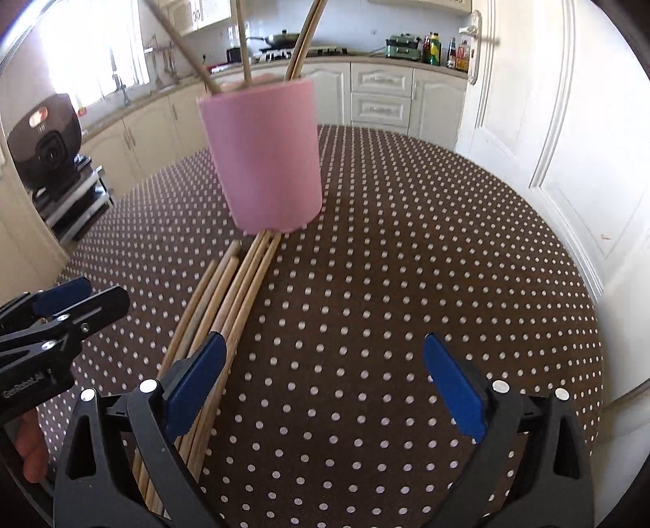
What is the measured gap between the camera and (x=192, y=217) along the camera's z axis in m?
0.208

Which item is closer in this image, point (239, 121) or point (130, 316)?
point (239, 121)

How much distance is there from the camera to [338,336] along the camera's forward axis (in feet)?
0.426

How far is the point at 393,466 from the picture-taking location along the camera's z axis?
0.082 m

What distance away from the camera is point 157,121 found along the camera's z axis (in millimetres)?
1188

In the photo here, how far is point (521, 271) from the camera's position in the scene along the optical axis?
148mm

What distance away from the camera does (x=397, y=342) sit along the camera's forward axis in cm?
12.5

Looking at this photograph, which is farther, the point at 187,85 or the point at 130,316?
the point at 187,85

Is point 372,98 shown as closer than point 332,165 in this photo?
No

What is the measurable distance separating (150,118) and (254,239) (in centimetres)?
171.8

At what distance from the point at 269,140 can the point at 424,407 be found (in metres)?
0.166

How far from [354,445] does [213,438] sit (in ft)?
0.223

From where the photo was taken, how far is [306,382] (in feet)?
0.373

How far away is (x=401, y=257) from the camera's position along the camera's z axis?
16.6cm

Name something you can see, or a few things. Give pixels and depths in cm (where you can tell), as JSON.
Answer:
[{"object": "pink cylindrical holder", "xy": [264, 158], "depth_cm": 14.0}, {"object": "round polka-dot table", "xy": [406, 244], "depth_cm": 17.2}, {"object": "white panelled door", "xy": [548, 122]}, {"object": "black rice cooker", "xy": [44, 137]}]

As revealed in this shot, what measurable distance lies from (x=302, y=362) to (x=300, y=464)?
5.3 centimetres

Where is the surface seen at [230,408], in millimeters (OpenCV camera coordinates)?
(-47, 72, 104)

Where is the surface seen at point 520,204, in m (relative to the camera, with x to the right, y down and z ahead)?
(0.213, -0.065, 0.206)
